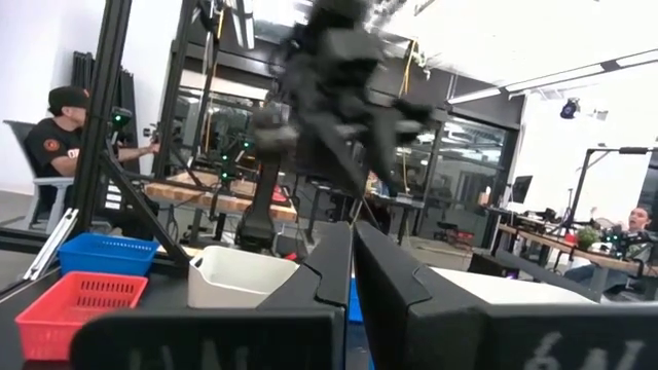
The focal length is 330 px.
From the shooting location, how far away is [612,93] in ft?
12.853

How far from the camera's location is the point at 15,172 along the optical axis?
3.156 meters

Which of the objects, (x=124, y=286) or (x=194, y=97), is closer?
(x=124, y=286)

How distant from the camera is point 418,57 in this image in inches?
182.93

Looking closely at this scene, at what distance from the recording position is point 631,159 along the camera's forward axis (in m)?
3.354

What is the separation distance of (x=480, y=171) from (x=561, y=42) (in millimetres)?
1979

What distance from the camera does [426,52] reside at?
4595mm

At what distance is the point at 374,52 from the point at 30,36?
13.826 feet

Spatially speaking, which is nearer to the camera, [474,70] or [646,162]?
[646,162]

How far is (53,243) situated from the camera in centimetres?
63.5

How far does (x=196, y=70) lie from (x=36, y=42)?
1.472 meters

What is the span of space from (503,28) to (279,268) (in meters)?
3.782

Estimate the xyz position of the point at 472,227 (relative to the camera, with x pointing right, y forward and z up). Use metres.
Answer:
(2.088, 4.798, -0.621)

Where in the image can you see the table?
(62, 322)

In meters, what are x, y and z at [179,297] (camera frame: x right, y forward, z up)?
(-0.279, 0.632, -0.214)

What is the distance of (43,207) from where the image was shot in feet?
6.982

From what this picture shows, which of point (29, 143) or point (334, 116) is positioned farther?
point (29, 143)

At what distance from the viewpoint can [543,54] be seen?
356.5 centimetres
